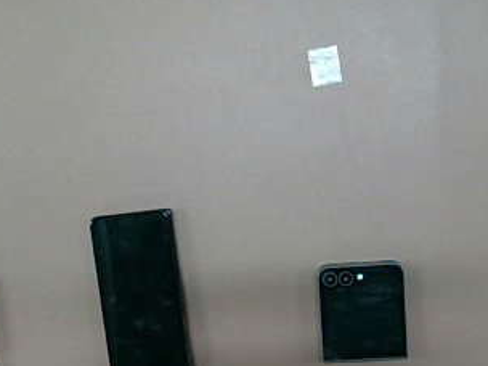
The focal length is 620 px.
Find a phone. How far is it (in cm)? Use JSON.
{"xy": [134, 243], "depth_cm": 53.0}
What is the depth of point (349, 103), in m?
0.506
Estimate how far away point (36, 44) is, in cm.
51.4
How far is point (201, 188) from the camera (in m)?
0.526
